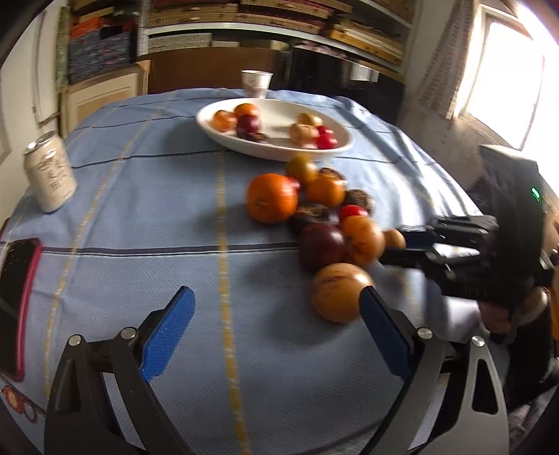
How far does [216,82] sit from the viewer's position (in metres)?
1.053

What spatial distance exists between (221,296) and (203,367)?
0.054 m

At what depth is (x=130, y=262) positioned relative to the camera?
15.1 cm

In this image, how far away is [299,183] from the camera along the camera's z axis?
0.762 feet

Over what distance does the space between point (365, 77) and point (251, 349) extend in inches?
65.06

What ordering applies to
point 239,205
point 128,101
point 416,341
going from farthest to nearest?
1. point 128,101
2. point 239,205
3. point 416,341

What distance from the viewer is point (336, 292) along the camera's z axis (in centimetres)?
13.1

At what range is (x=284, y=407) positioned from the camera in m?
0.098

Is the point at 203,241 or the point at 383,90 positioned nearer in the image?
the point at 203,241

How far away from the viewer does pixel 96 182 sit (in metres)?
0.207

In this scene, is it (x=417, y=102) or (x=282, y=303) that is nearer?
(x=282, y=303)

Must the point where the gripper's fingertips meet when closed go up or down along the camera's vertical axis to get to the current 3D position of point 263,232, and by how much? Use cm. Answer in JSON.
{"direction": "up", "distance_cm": 3.3}

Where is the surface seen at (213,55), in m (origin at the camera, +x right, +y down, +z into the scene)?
(-0.374, -1.046, 0.923)

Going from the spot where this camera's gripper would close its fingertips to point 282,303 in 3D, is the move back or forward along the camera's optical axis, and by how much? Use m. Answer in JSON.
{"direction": "forward", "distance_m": 0.022}

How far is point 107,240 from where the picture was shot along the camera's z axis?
0.520ft

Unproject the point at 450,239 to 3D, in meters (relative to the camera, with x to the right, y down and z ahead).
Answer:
(0.173, 0.008, 0.162)

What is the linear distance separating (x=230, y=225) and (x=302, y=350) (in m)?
0.125

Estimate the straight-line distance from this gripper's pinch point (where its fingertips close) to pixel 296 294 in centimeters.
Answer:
3.6

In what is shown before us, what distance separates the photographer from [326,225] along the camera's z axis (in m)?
0.167

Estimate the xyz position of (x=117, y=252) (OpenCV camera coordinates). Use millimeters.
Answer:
(-142, 19, 154)

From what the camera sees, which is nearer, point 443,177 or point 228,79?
point 443,177

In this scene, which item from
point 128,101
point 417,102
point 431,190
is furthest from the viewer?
point 417,102

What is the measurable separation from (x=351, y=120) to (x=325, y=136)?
295mm

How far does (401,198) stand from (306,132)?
179 mm

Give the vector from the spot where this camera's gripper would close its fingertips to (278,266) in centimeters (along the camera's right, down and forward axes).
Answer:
(0.2, -0.5, 4.5)

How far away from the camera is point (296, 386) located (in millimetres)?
109

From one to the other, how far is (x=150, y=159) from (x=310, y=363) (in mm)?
302
